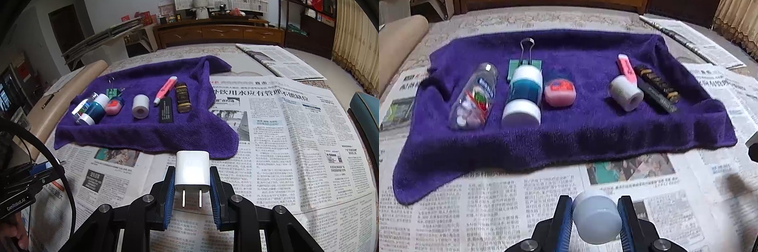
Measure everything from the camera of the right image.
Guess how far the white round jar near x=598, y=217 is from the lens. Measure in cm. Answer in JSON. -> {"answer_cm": 10.2}
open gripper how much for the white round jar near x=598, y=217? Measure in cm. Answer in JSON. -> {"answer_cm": 2.2}
